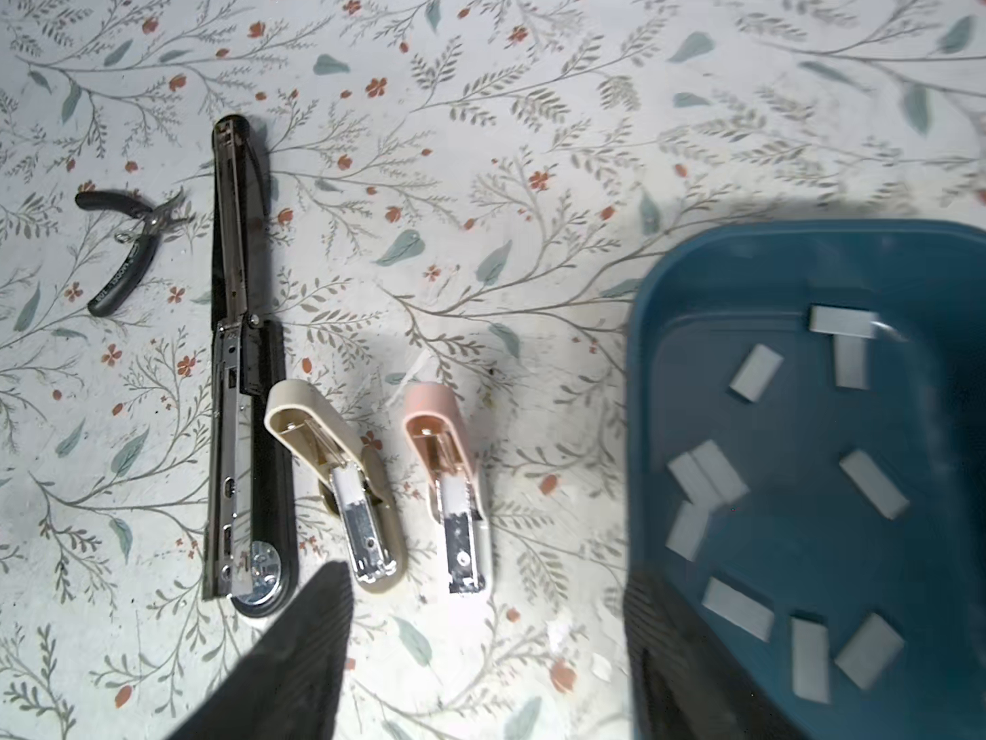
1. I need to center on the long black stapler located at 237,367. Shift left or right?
I'm going with left.
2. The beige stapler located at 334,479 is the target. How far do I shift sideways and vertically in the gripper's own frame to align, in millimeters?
The in-plane displacement from the gripper axis to the beige stapler located at 334,479 amounts to 77 millimeters to the left and 83 millimeters down.
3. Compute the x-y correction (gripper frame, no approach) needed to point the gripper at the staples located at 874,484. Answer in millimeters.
The alignment correction needed for the staples located at 874,484 in the gripper's own frame is 178 millimeters to the right and 67 millimeters down.
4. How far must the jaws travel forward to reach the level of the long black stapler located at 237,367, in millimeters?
The long black stapler located at 237,367: 156 millimeters.
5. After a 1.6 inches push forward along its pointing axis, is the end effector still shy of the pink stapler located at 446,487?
Yes.
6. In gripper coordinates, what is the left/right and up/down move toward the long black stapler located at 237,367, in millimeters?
Move 136 millimeters to the left and 46 millimeters down.
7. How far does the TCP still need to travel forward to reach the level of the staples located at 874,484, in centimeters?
Looks like 9.2 centimeters.
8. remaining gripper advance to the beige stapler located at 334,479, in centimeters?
Something like 11.5 centimeters.
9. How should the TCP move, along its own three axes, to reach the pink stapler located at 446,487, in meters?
In gripper coordinates, the offset from the fingertips to the pink stapler located at 446,487 is 0.019 meters to the left, 0.076 meters down and 0.102 meters forward.
